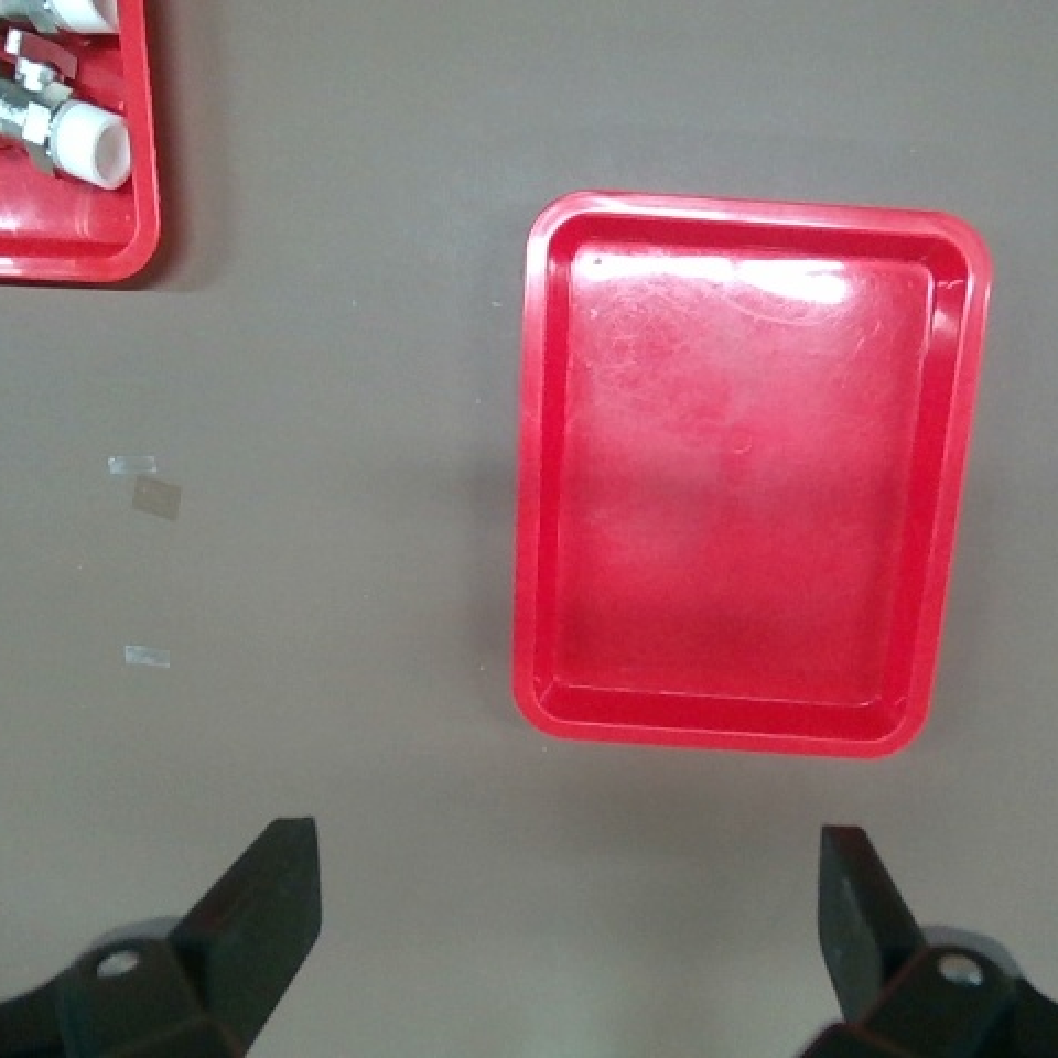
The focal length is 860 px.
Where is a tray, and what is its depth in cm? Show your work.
Position in the image: (748, 391)
Edge pixels: (730, 749), (762, 203)
Size in the image = √((762 - 730)² + (749 - 203)²) = 547 px
Physical size ≈ 32.9 cm
Distance from the camera = focal length × physical size / size in the image = 860 × 32.9 / 547 = 51.7 cm
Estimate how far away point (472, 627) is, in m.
0.563
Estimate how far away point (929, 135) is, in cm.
48.7
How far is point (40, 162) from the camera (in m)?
0.462
